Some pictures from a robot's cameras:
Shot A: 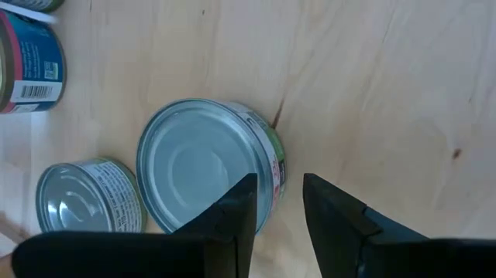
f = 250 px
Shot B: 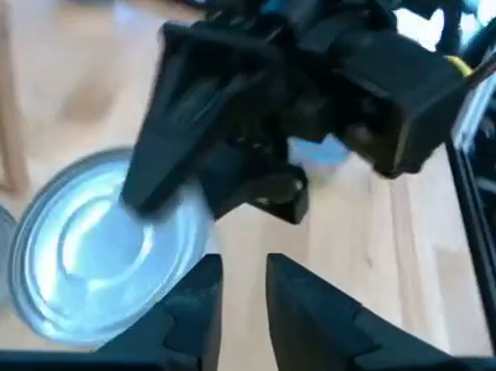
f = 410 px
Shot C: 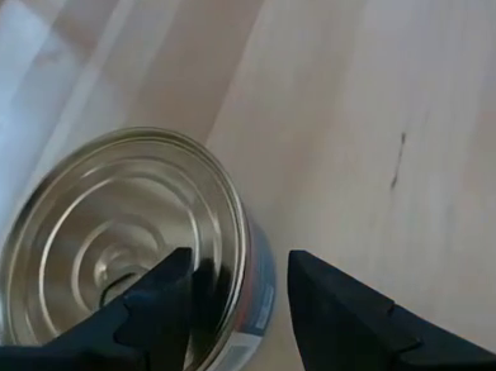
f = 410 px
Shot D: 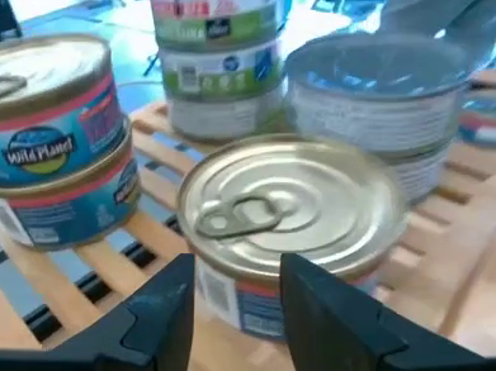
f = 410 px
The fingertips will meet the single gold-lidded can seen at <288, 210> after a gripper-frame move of 0.023 metres to the right, 0.000 metres up and 0.045 metres forward.
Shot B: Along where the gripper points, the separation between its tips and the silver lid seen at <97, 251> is 0.050 metres.
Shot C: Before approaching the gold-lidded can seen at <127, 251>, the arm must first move 0.031 metres to the left and 0.000 metres up.
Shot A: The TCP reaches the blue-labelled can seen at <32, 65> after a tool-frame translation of 0.174 metres to the left, 0.045 metres up and 0.097 metres forward.
